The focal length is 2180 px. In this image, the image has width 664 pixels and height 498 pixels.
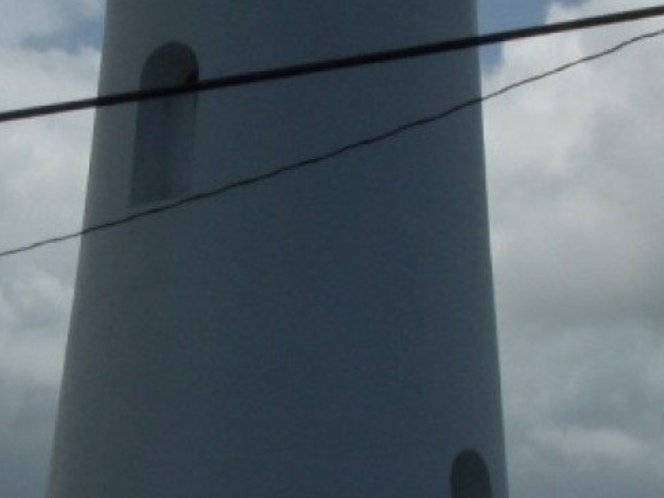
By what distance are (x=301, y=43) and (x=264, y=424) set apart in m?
2.47

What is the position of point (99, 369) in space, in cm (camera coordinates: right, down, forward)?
(-147, 76, 1374)

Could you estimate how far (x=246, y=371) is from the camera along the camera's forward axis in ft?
42.9

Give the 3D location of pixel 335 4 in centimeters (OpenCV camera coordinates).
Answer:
(2, -155, 1382)

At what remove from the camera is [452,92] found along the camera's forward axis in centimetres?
1433

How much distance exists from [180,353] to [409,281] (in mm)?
1499

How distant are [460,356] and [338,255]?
110cm

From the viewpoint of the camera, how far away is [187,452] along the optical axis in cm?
1312

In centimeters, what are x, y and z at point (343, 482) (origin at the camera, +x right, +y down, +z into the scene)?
(7, 138, 1300)

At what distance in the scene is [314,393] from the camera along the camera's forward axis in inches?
515

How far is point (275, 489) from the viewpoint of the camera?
12.9 metres

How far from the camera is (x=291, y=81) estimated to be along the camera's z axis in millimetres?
13704

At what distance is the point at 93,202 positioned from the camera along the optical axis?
14372 millimetres

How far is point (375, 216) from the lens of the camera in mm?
13562

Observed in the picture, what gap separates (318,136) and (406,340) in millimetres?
1381

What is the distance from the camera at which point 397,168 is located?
1377 centimetres

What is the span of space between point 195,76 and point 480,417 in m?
2.89

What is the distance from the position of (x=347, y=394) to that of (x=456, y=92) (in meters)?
2.39
